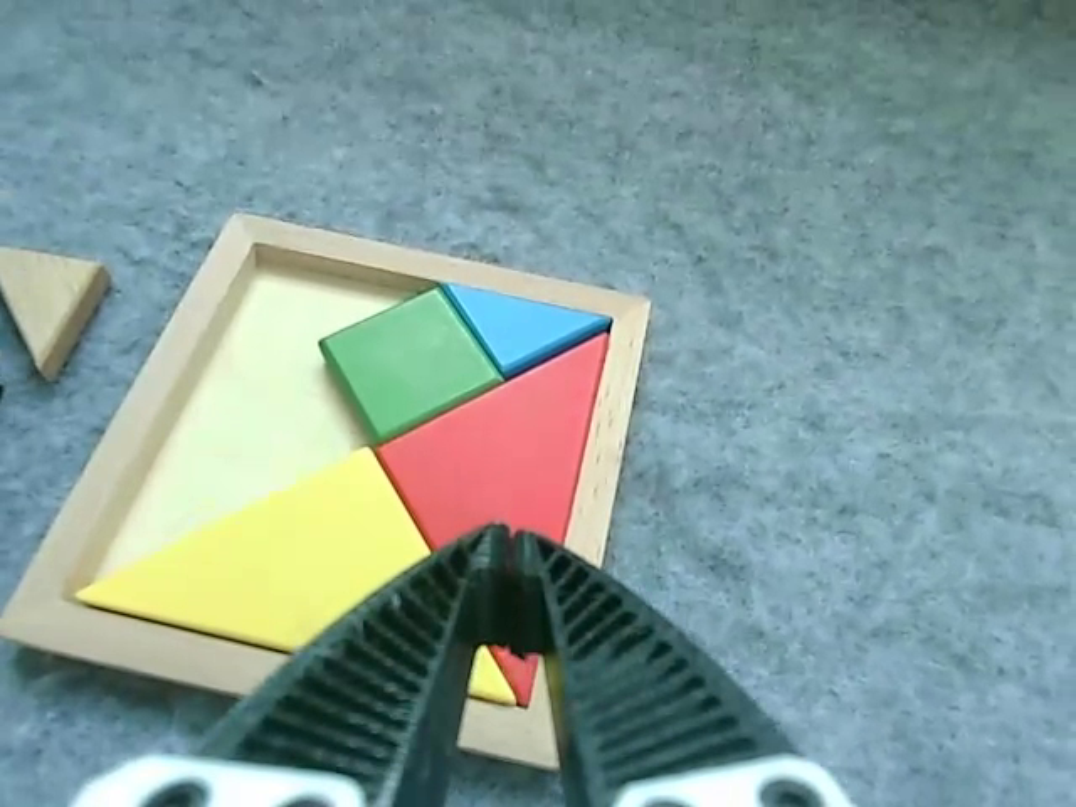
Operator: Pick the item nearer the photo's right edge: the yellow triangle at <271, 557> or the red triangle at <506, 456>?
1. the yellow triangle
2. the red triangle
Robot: 2. the red triangle
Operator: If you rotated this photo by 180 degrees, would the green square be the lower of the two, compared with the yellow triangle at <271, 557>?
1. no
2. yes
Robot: 2. yes
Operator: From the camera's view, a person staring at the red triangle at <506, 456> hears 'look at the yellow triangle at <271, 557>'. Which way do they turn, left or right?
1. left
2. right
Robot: 1. left
